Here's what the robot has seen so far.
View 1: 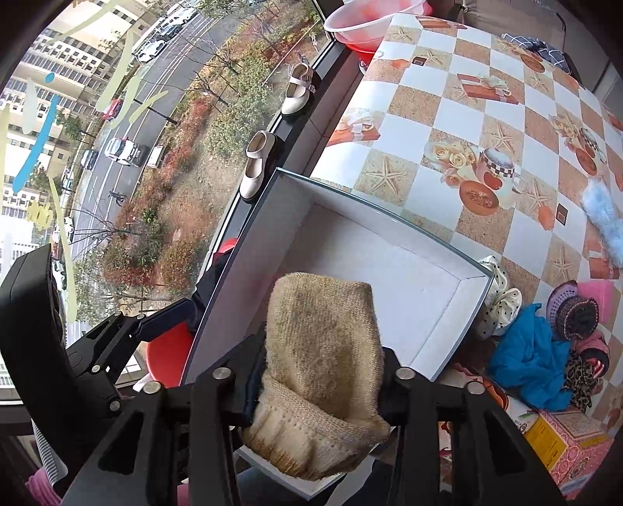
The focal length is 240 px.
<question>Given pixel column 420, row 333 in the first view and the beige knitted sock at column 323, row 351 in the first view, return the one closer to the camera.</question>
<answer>The beige knitted sock at column 323, row 351 in the first view</answer>
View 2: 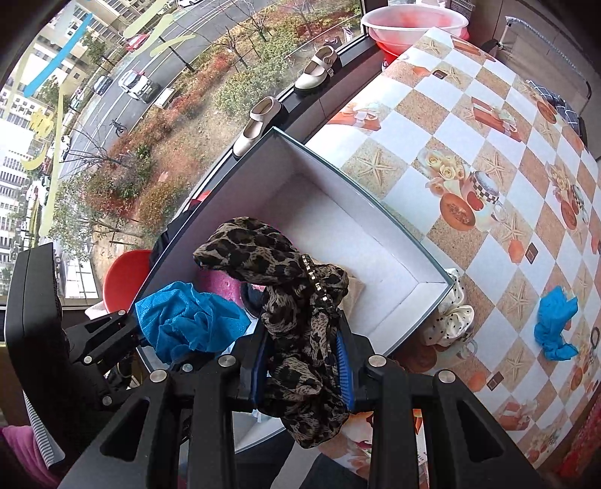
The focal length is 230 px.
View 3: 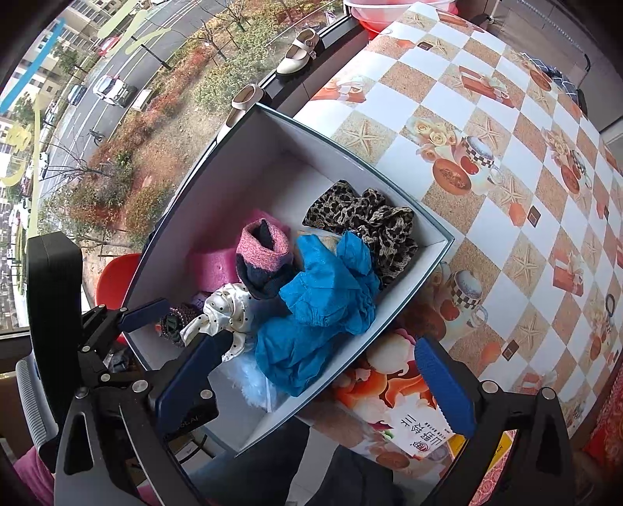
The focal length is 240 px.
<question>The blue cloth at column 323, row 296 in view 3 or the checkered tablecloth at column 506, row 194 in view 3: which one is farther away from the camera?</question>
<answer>The checkered tablecloth</answer>
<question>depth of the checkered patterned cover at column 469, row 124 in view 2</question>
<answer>About 229 millimeters</answer>
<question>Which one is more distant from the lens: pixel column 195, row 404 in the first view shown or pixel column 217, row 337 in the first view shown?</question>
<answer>Pixel column 217, row 337 in the first view shown</answer>
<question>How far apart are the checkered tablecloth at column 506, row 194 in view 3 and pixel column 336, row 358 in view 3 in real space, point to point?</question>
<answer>About 280 millimeters</answer>
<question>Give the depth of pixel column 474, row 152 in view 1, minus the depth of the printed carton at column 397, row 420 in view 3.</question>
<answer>44 millimeters</answer>
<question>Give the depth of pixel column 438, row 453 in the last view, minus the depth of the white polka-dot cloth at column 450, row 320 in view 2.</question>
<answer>31 millimeters</answer>
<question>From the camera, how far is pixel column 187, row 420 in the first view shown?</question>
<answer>About 63 millimeters</answer>
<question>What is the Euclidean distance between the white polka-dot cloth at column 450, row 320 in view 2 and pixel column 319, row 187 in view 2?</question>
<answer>About 213 millimeters</answer>
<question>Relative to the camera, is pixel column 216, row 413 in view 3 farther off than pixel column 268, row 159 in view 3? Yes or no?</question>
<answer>No</answer>
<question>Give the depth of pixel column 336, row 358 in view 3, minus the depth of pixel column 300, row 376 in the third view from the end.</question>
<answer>117 millimeters</answer>
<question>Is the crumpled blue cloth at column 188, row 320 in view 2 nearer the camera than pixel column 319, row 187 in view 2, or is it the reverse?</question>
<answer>The crumpled blue cloth at column 188, row 320 in view 2</answer>
